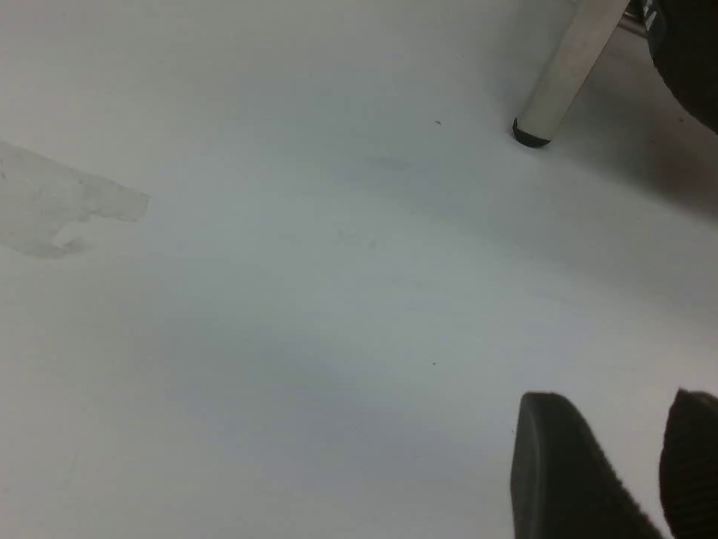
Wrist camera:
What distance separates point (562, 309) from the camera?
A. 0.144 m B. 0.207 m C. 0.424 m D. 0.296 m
D
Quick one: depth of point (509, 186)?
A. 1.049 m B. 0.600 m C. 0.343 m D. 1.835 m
C
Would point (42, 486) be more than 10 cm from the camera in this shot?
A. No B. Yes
B
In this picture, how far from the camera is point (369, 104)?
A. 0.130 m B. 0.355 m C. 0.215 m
B
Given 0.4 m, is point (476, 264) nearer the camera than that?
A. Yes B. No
A
